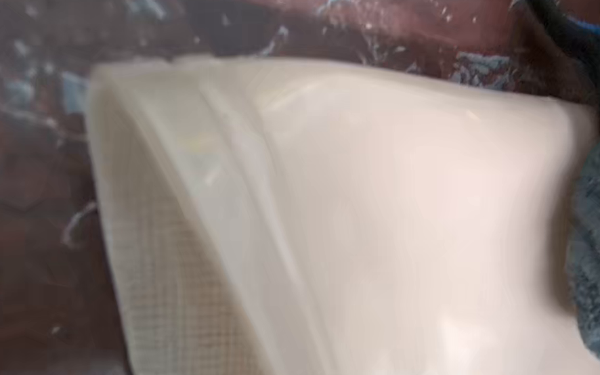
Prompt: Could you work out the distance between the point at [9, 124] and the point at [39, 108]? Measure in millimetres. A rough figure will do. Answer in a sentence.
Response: The point at [39, 108] lies at a distance from the point at [9, 124] of about 6 millimeters.

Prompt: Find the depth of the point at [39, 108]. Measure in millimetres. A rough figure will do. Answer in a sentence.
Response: The camera is separated from the point at [39, 108] by 97 millimeters.

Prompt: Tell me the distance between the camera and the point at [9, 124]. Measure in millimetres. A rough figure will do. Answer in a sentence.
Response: Seen from the camera, the point at [9, 124] lies at a depth of 94 millimeters.

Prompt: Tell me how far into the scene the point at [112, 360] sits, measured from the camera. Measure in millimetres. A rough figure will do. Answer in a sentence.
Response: Measured from the camera, the point at [112, 360] is 102 millimeters away.

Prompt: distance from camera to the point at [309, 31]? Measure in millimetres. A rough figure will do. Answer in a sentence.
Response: The picture puts the point at [309, 31] at a depth of 125 millimeters.

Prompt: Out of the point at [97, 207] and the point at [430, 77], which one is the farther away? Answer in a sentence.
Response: As for the point at [97, 207] and the point at [430, 77], the farther away is the point at [430, 77].

